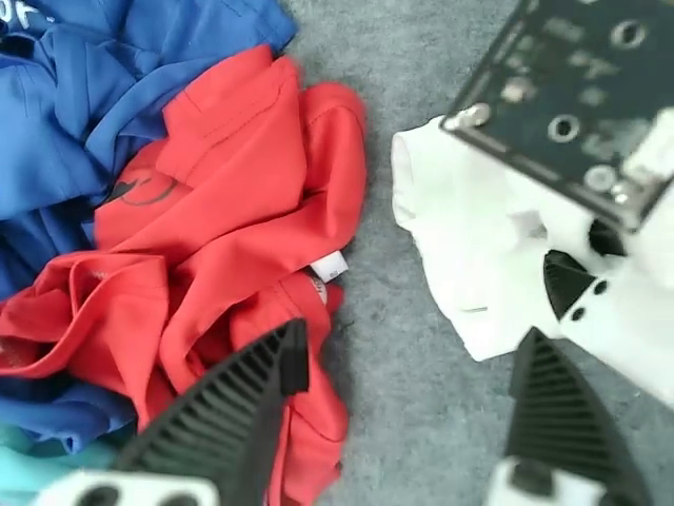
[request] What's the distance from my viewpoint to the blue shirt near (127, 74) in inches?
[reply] 9.4 inches
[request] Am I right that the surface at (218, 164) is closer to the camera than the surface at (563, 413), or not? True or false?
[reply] False
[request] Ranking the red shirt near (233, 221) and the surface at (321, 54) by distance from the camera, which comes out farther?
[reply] The surface at (321, 54)
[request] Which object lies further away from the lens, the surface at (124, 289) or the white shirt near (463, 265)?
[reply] The white shirt near (463, 265)
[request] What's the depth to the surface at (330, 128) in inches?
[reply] 8.5 inches
